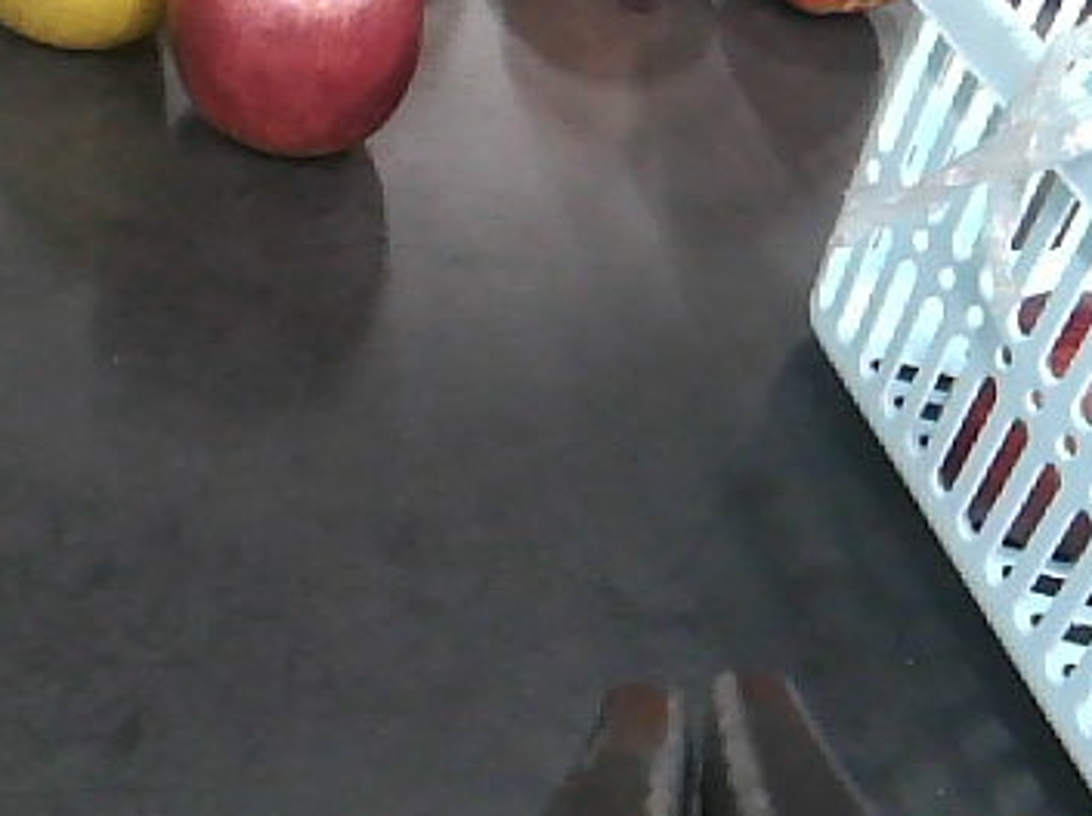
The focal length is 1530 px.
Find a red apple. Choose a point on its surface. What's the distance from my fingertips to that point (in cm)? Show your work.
Where the fingertips would meet: pixel (705, 779), depth ≈ 12.0 cm
Red apple: pixel (298, 10), depth ≈ 46.6 cm
Ahead = object depth - fingertip depth = 46.6 - 12.0 = 34.6 cm
Right of the fingertips ≈ -12.3 cm
Down from the fingertips ≈ -14.8 cm
Distance = √(ahead² + right² + down²) = √(34.6² + (-12.3)² + (-14.8)²) = 39.6 cm
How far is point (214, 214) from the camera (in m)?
0.48
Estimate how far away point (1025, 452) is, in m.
0.41
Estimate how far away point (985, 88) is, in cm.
38.4
